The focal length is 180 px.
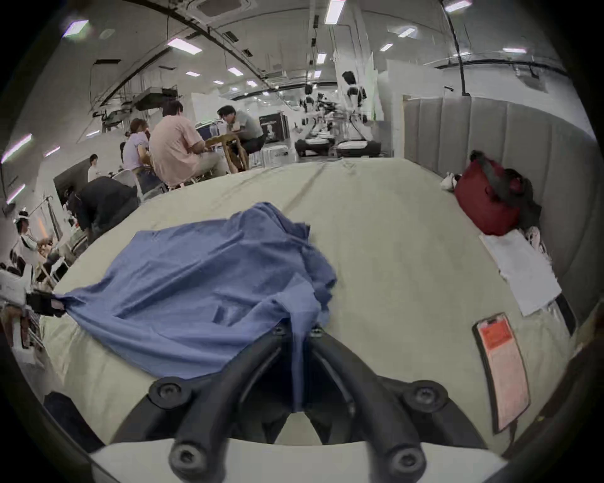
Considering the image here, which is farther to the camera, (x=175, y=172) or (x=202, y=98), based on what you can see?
(x=202, y=98)

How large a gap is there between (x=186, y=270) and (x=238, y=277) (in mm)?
102

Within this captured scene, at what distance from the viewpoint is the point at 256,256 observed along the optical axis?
27.1 centimetres

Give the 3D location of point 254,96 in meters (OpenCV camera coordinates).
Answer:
(-1.986, -5.999, 5.646)

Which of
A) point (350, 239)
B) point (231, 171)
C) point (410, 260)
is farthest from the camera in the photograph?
point (231, 171)

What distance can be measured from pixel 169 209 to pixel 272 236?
0.649 meters

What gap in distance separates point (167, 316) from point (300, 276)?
21.5cm

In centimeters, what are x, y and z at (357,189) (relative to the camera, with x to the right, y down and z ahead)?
(16.8, -15.7, 50.9)

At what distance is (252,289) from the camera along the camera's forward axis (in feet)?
0.784

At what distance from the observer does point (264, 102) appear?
19.028ft

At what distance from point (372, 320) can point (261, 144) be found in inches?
109.69

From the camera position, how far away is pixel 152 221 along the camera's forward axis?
0.563 meters

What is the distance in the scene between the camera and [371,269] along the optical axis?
0.260 metres

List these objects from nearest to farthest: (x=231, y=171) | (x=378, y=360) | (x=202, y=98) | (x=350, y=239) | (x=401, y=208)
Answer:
(x=378, y=360) → (x=350, y=239) → (x=401, y=208) → (x=231, y=171) → (x=202, y=98)

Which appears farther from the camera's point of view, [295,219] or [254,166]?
[254,166]

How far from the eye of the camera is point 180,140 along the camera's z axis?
1118mm

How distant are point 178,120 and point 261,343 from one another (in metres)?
1.767

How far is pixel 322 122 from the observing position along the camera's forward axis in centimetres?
308.6

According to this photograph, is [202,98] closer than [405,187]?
No

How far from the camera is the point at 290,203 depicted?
47.6 cm

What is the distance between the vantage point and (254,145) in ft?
7.587

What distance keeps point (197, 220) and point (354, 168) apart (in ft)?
2.104

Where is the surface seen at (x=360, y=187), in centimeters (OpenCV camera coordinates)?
(17.9, -16.8, 52.0)
